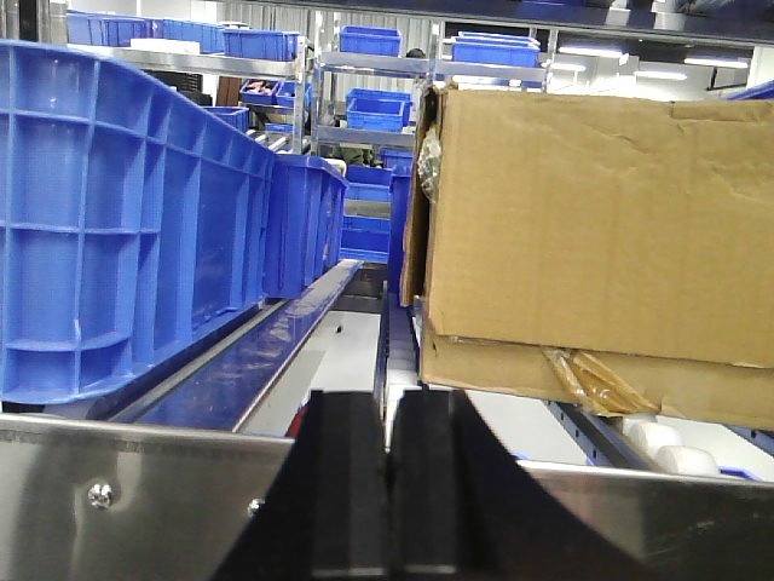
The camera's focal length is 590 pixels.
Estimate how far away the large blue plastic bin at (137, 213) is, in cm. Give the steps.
Physical size ≈ 15.7 cm
Opposite edges: (137, 70), (137, 374)
Size in the image = 374 - 70 = 304 px
Distance = focal length · physical size / size in the image = 590 · 15.7 / 304 = 30.5 cm
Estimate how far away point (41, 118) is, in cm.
26.2
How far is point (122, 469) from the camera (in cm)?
22.7
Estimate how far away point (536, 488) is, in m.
0.082
